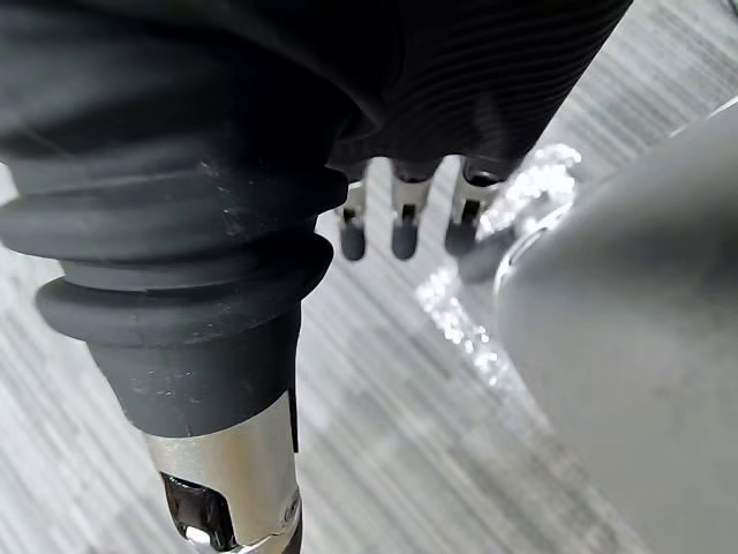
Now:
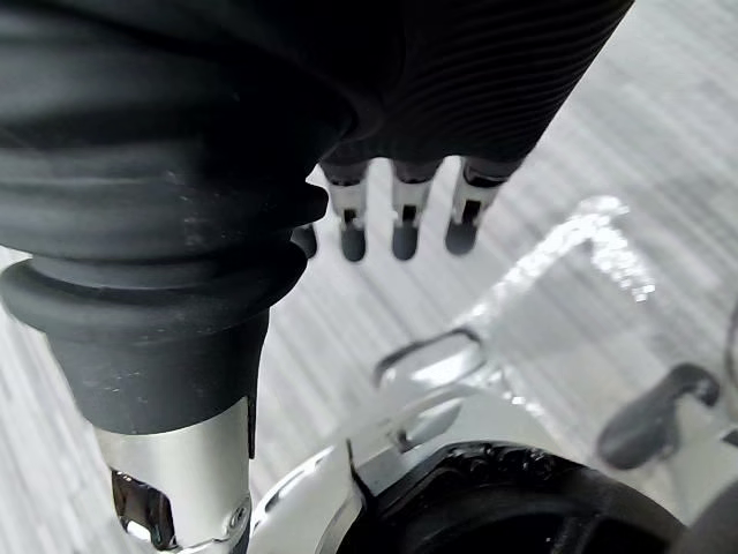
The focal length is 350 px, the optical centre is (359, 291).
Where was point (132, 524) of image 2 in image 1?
on the gripper
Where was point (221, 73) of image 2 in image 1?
on the gripper
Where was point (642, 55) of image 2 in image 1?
out of view
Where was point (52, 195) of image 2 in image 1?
on the gripper
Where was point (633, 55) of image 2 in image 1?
out of view
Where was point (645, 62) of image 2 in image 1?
out of view
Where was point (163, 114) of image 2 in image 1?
on the gripper
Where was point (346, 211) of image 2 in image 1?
on the gripper
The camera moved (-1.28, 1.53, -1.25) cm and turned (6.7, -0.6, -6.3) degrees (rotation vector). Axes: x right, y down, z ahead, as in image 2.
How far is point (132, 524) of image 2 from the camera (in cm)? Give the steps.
Same point in image 1: it moves with the camera, so can't triangulate
Depth ≈ 8.6 cm
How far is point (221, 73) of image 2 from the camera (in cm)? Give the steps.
Same point in image 1: it moves with the camera, so can't triangulate
Depth ≈ 4.0 cm
